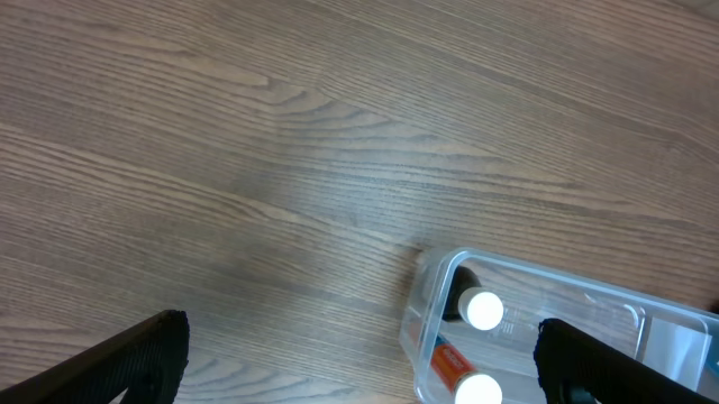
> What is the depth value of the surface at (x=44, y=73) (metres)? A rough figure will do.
Roughly 0.33 metres.
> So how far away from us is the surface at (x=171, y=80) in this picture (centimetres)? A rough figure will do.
Roughly 35 centimetres.
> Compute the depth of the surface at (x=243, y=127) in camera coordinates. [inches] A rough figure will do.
Roughly 14 inches.
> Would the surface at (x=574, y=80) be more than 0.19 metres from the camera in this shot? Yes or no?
Yes.
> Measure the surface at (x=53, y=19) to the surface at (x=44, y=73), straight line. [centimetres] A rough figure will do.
Roughly 5 centimetres.
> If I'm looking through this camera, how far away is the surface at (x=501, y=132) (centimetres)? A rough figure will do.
Roughly 41 centimetres.
